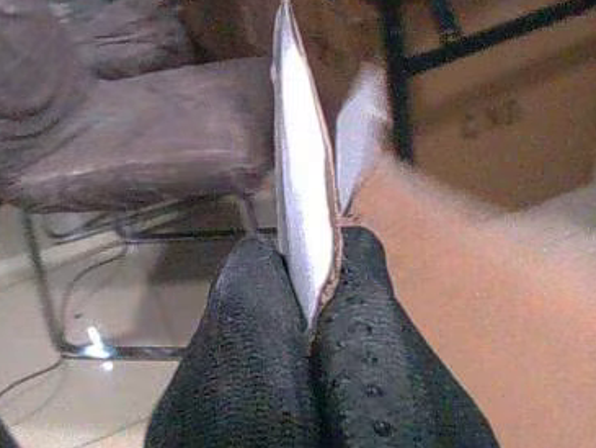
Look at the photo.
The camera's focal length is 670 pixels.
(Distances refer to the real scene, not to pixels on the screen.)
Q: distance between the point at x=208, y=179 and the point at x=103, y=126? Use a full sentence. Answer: Going straight from the point at x=208, y=179 to the point at x=103, y=126 covers 0.277 m.
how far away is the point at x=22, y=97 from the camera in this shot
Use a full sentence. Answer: Looking through the camera, the point at x=22, y=97 is about 1.093 m away.
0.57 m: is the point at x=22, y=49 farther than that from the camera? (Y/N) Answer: Y
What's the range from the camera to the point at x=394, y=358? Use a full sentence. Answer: The estimated depth of the point at x=394, y=358 from the camera is 0.066 m.
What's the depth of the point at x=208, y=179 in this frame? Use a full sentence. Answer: The camera's distance to the point at x=208, y=179 comes out to 0.970 m.
